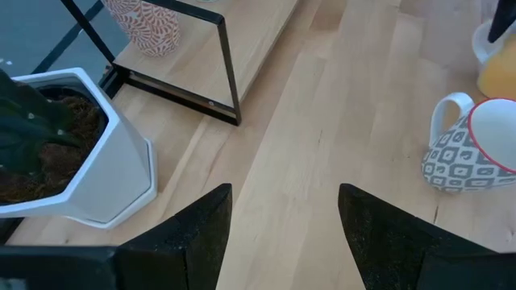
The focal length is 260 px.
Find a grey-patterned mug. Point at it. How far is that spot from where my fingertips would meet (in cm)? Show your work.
Where the fingertips would meet: at (284, 193), depth ≈ 11.0 cm
Grey-patterned mug: at (468, 164), depth ≈ 26.5 cm
Ahead = object depth - fingertip depth = 26.5 - 11.0 = 15.5 cm
Right of the fingertips ≈ 20.4 cm
Down from the fingertips ≈ -0.1 cm
Straight-line distance = √(ahead² + right² + down²) = √(15.5² + 20.4² + (-0.1)²) = 25.6 cm
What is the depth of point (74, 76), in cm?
24.4
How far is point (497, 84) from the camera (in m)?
0.372
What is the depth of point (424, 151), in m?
0.360
